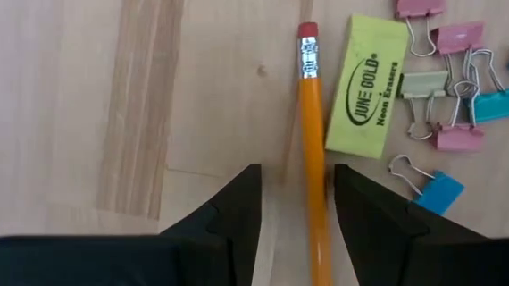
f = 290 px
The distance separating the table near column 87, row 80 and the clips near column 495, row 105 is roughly 5 inches.
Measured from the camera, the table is 4 inches away.
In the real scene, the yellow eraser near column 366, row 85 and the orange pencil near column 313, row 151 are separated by 1 inch, point to point.
